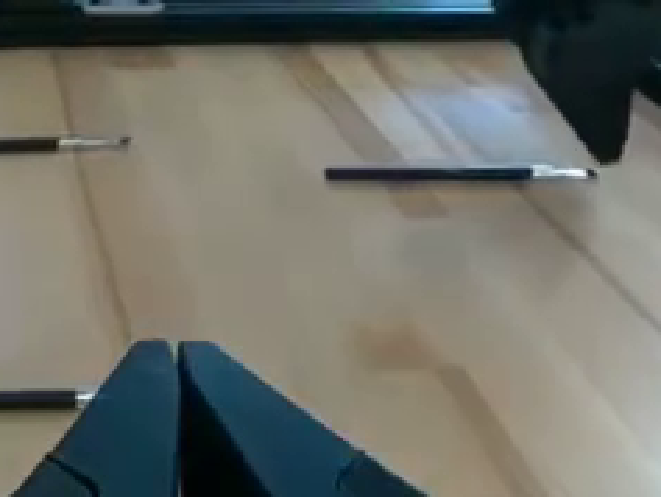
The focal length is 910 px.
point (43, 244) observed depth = 368 millimetres.
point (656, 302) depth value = 415 millimetres.
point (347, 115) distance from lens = 516 millimetres.
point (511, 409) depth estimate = 343 millimetres.
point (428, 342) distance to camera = 364 millimetres.
